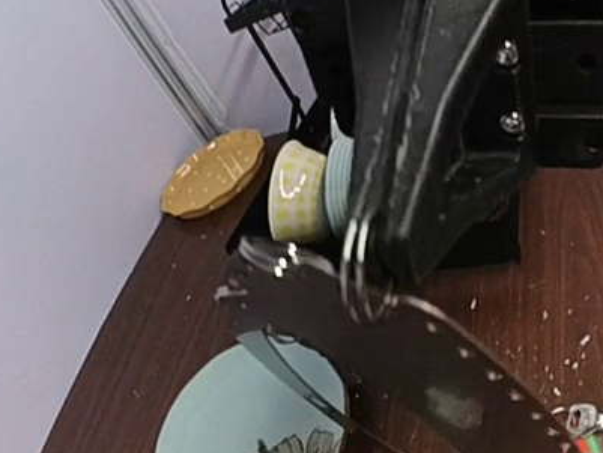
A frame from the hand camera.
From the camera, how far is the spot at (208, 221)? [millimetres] 724
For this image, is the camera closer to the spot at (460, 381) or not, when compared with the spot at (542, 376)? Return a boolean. True
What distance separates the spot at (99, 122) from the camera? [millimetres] 736
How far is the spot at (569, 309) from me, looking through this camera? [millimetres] 354
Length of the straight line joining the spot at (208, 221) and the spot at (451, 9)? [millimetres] 643
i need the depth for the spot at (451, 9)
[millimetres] 105
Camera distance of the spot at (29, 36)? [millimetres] 635
